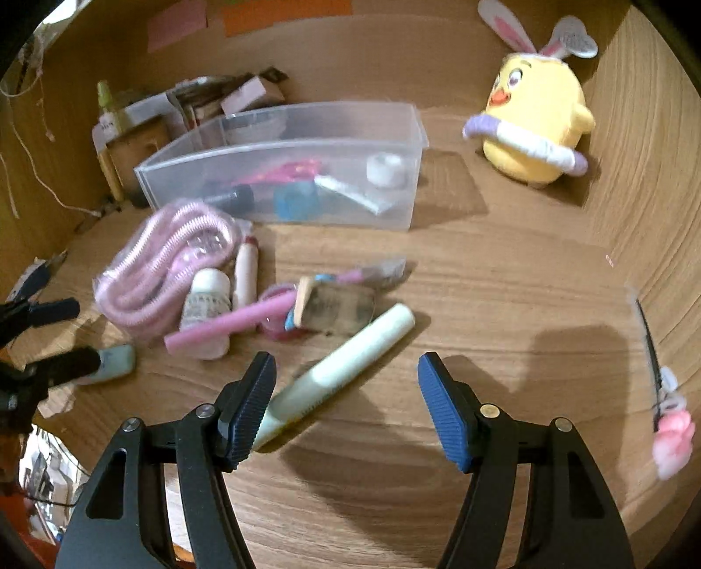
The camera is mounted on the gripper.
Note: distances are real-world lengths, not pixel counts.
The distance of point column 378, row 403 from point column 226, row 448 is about 7.8 centimetres.
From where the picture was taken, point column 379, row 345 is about 12.8 centimetres away.
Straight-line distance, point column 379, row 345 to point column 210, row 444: 8.8 centimetres.
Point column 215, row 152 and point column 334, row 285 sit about 14.3 centimetres from each other.
